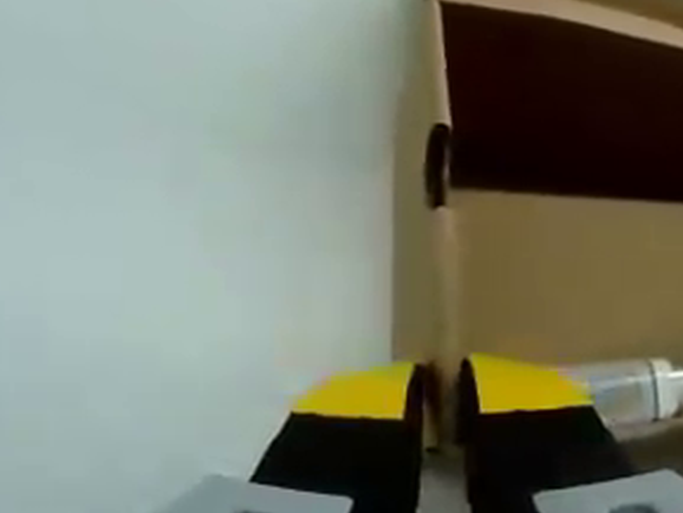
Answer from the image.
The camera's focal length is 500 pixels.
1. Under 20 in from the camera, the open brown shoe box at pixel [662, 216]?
Yes
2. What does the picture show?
A gripper with yellow-tipped black fingers is at the edge of an open cardboard box, which has a clear bottle-like item with a white cap in it, next to a plain white surface.
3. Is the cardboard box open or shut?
Open
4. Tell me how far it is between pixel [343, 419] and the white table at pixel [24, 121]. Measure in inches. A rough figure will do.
Close to 10 in.
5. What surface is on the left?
A plain white surface
